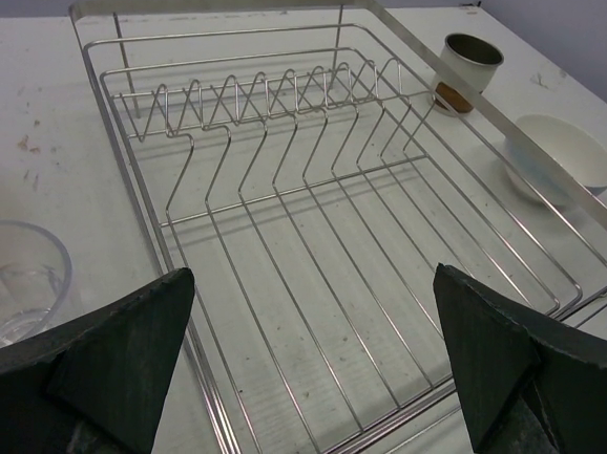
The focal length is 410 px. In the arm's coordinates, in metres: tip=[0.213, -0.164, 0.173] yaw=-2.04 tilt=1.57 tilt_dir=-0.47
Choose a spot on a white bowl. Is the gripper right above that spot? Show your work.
White bowl: pixel (570, 145)
Where the gripper would land: (280, 406)
Error right in the image: about 0.311 m
Error up in the image: about 0.291 m
Image right, in the arm's axes = (cos(yaw), sin(yaw)) = (cos(-2.04), sin(-2.04)) = (-0.452, -0.892)
Image up, in the arm's axes = (-sin(yaw), cos(yaw)) = (0.892, -0.452)
Move = error right * image right + error up * image up = 0.311 * (-0.452, -0.892) + 0.291 * (0.892, -0.452) = (0.119, -0.409) m
Target = tip + move = (0.213, -0.164) + (0.119, -0.409) = (0.332, -0.573) m
Length of the move = sqrt(0.119^2 + (-0.409)^2) = 0.426 m
Lined up (within 0.02 m)? 0.426 >= 0.02, so no
